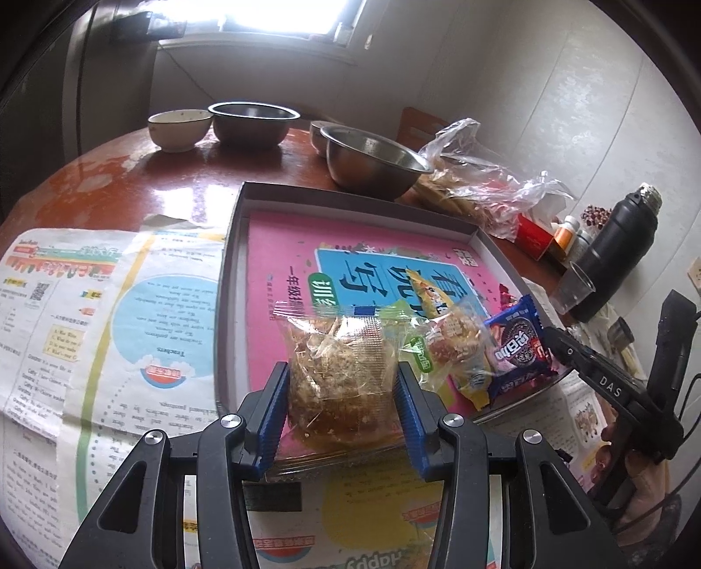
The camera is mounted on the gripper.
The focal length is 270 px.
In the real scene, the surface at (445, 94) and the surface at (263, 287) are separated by 150.4 cm, point to point.
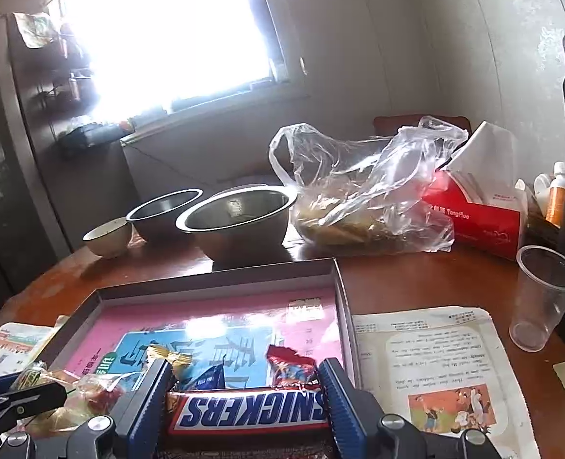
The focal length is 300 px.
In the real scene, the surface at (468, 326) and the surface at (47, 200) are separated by 116.3 cm, point to point.
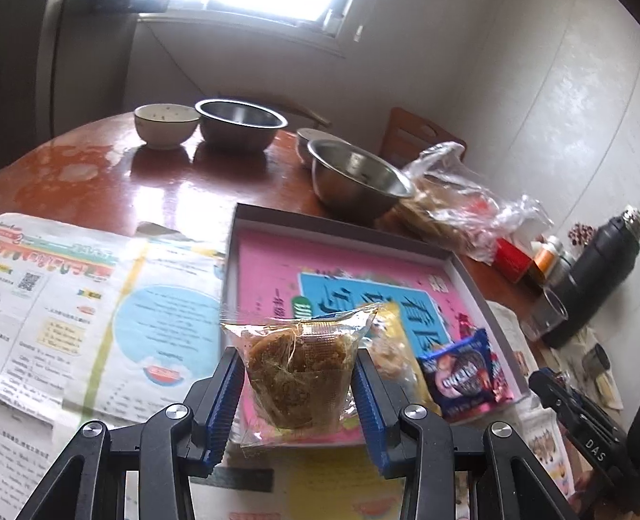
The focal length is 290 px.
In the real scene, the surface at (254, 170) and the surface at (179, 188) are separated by 13.9 cm, point to point.
